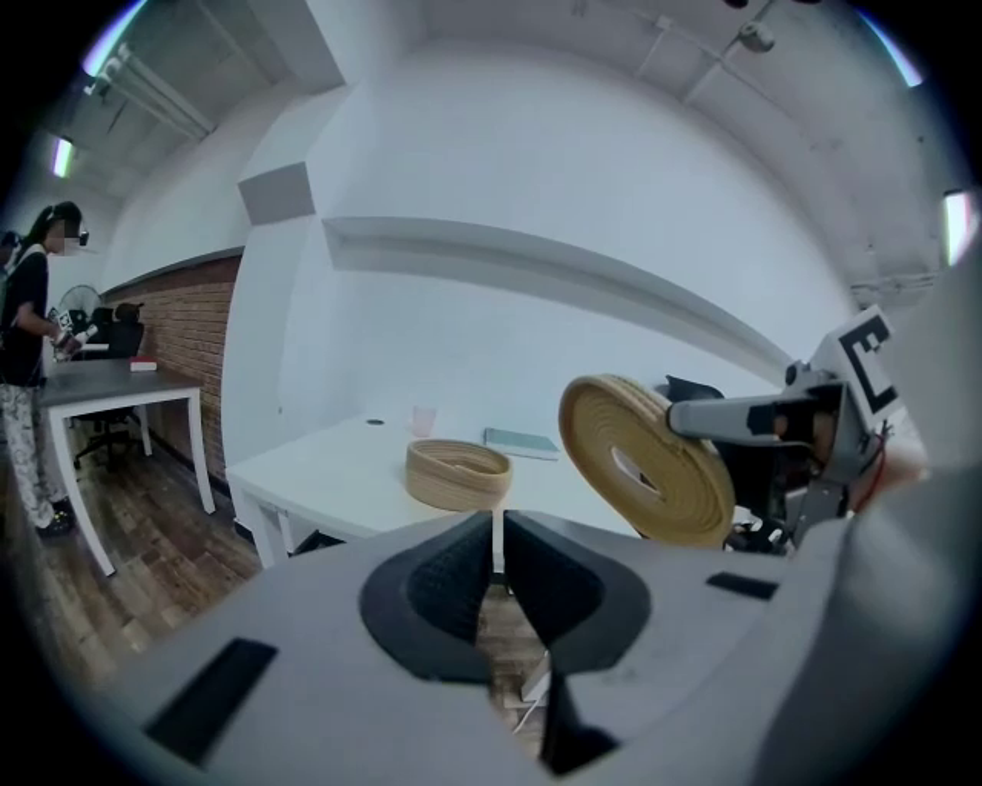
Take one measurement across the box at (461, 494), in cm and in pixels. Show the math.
Real size: about 18.5 cm
Opposite edges: (405, 485), (504, 501)
Size in pixels = sqrt((504 - 405)^2 + (501 - 485)^2) = 100 px
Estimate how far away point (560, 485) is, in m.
0.56
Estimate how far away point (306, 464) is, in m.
0.40
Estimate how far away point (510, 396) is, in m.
0.87
